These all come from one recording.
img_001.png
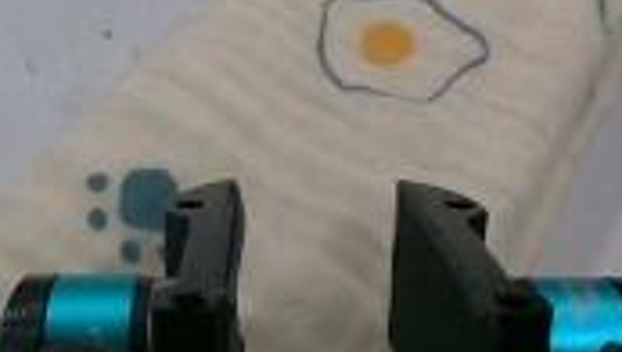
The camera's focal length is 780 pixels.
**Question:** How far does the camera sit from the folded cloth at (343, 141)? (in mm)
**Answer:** 126 millimetres

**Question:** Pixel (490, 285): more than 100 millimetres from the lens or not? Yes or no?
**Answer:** no

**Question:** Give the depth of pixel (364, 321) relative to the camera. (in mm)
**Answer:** 102 millimetres

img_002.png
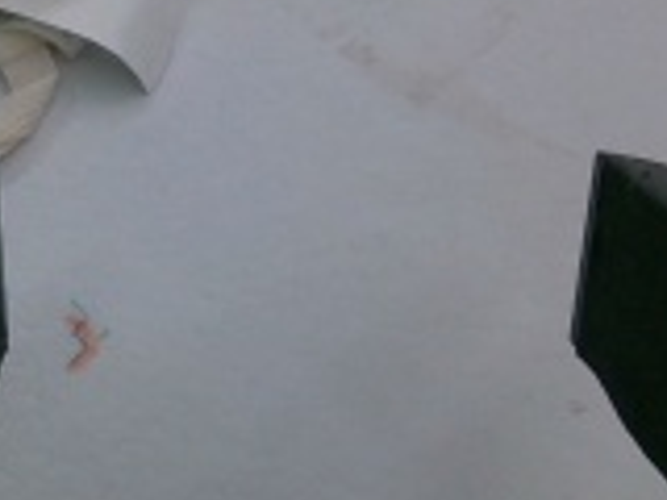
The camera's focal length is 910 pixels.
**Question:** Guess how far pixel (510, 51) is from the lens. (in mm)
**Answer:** 216 millimetres

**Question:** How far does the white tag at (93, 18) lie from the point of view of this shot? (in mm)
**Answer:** 184 millimetres

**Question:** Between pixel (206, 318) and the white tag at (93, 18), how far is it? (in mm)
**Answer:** 70 millimetres

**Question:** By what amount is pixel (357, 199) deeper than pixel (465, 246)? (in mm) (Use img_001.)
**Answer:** 31 millimetres

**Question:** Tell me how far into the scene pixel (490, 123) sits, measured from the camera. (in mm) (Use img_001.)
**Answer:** 141 millimetres

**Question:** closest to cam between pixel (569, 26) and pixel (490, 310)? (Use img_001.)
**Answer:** pixel (490, 310)

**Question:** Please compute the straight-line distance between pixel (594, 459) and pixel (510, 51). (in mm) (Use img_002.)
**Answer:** 97 millimetres

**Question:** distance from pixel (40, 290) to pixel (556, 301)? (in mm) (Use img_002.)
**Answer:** 97 millimetres

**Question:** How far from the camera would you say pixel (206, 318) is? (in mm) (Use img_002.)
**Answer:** 166 millimetres

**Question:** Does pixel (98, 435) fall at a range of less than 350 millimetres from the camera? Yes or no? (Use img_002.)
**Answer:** yes

